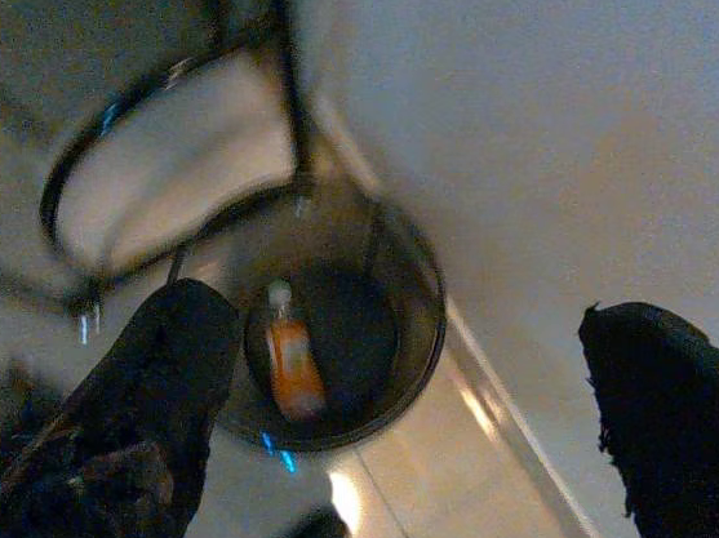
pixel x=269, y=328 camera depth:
65.8 centimetres.
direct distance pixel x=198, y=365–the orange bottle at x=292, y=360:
57.2 centimetres.
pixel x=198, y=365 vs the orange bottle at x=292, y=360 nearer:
Pixel x=198, y=365.
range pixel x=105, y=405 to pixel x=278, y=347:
59.1 centimetres.
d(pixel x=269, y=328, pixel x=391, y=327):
15.4 centimetres.
